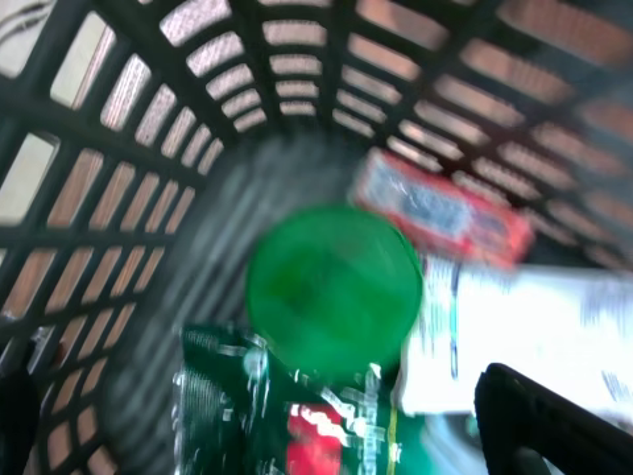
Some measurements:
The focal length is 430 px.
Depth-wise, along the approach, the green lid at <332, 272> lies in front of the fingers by six centimetres.
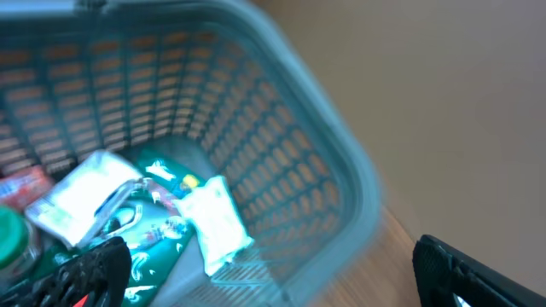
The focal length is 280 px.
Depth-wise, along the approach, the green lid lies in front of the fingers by thirteen centimetres.
